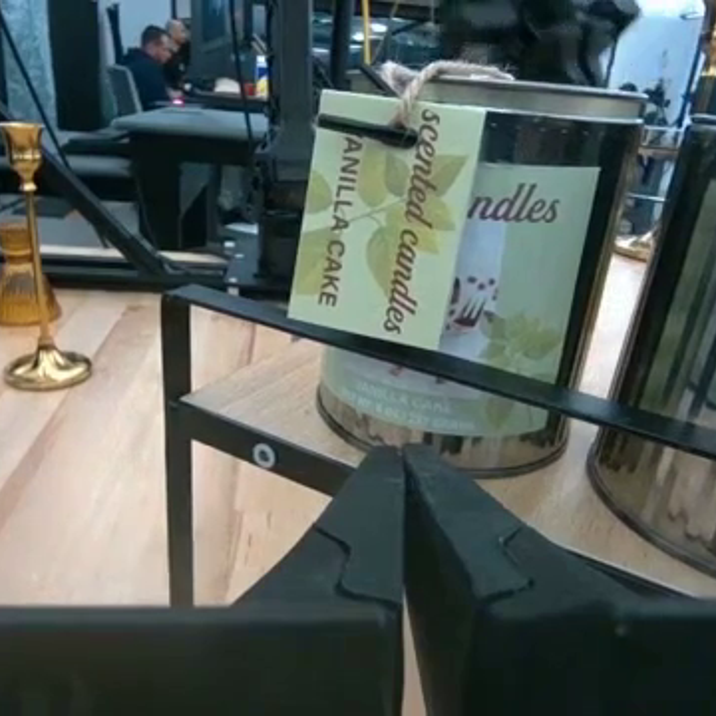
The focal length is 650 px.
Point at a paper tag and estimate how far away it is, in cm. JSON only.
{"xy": [390, 195], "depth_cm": 13.4}
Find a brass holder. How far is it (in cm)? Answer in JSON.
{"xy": [50, 368], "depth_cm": 51.7}
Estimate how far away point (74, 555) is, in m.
0.336
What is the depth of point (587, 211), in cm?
14.2
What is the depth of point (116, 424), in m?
0.462
